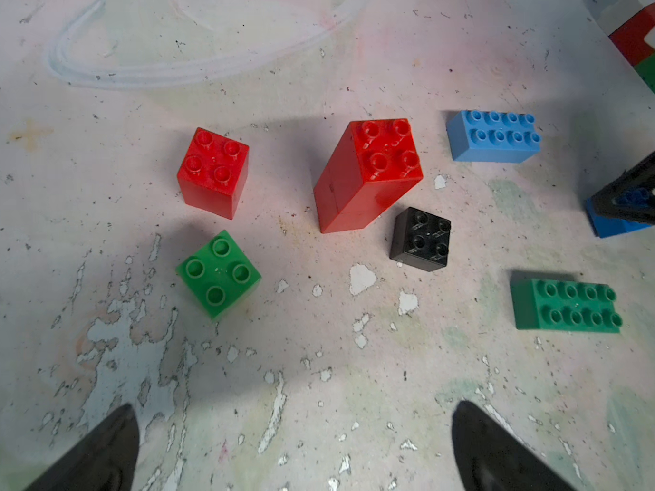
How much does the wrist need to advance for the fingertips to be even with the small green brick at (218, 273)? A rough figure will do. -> approximately 7 cm
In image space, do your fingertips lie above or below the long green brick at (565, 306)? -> below
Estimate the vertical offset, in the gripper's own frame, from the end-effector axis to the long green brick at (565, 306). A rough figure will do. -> 6 cm down
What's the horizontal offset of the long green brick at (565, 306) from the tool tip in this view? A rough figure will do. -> 18 cm to the right
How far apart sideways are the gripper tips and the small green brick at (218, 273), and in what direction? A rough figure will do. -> 4 cm to the left
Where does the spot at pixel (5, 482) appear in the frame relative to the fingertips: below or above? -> below
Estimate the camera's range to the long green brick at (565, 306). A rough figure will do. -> approximately 22 cm
